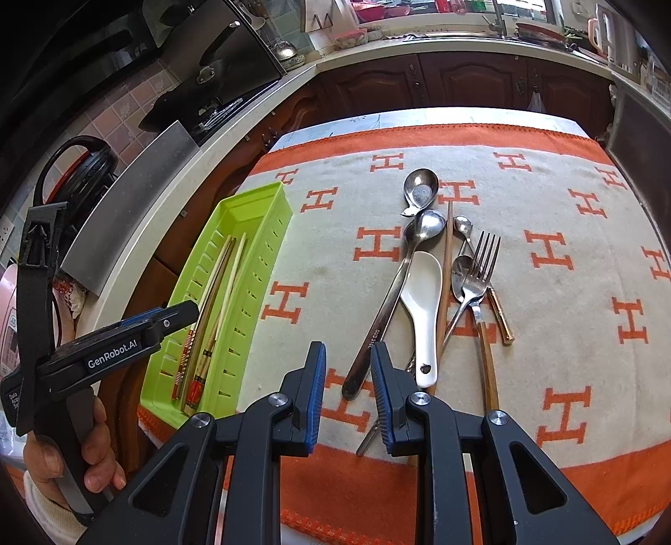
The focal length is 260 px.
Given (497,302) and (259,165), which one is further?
(259,165)

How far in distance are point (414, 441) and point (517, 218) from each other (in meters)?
0.25

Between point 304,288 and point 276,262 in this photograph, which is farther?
point 276,262

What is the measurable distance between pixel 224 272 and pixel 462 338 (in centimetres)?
29.1

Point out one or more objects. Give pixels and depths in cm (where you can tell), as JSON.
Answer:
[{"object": "white ceramic spoon", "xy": [424, 302], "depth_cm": 20.3}, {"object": "brown chopstick", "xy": [446, 268], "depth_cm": 20.4}, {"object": "long steel spoon", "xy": [389, 310], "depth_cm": 21.4}, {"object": "green plastic tray", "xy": [268, 209]}, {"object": "fork", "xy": [480, 273], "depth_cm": 19.9}]

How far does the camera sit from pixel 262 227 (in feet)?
0.86

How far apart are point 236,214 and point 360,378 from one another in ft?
0.99

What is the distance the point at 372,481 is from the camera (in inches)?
5.84

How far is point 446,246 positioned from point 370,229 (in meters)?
0.09

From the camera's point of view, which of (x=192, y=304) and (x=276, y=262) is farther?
(x=276, y=262)

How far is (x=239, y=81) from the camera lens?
59.0cm

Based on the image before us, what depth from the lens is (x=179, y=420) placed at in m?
0.20

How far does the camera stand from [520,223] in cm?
21.4

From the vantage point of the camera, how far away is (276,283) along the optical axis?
0.906 ft

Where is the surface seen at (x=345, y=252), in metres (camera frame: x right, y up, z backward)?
(-0.002, 0.037, -0.266)

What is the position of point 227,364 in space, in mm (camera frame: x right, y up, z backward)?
(-109, -69, -209)

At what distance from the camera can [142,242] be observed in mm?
298

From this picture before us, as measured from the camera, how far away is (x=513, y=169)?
0.827 ft
